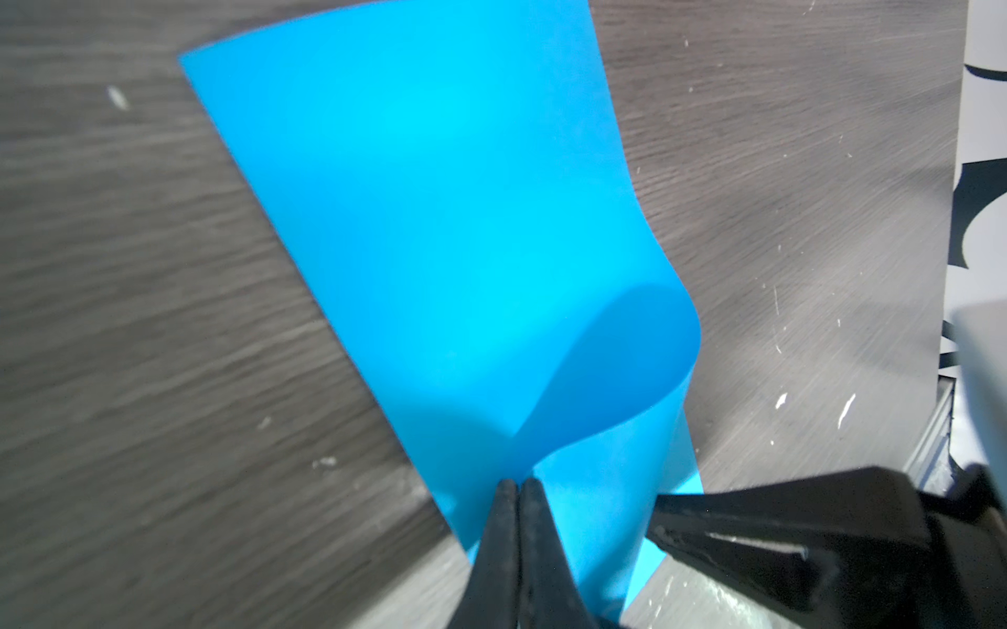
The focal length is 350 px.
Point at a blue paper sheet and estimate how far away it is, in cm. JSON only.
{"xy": [417, 127], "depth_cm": 8.0}
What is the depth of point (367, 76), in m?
0.074
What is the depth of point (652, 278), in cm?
12.2
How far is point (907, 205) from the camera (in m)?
0.285
